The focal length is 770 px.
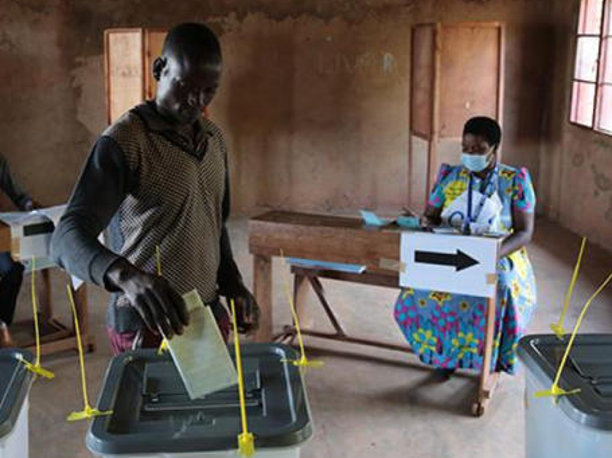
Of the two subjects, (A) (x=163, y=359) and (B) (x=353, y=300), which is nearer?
(A) (x=163, y=359)

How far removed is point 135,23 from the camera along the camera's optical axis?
6.65 m

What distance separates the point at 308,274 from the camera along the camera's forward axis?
3998 millimetres

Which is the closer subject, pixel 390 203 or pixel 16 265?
pixel 16 265

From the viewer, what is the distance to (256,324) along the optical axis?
2.09 metres

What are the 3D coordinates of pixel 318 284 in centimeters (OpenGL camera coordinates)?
(6, -30, -422)

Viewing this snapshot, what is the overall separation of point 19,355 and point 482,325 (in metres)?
2.41

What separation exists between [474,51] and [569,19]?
1277 millimetres

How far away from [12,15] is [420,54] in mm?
3523

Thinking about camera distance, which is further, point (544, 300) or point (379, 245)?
point (544, 300)

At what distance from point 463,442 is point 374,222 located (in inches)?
39.3

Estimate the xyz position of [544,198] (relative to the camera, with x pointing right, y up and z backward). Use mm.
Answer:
(2127, 282, -7171)

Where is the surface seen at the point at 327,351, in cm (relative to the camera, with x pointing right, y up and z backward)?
(11, -65, -414)

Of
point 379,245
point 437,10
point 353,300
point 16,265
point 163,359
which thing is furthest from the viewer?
point 437,10

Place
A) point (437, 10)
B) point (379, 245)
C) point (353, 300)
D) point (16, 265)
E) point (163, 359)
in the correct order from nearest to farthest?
point (163, 359), point (379, 245), point (16, 265), point (353, 300), point (437, 10)

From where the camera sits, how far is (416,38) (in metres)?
6.23

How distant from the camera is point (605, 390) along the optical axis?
1.56 metres

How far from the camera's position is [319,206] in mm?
7167

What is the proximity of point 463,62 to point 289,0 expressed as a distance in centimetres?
171

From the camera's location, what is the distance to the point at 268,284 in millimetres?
3851

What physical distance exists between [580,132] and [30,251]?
182 inches

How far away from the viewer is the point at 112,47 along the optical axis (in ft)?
18.2

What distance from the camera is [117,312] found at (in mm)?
1981
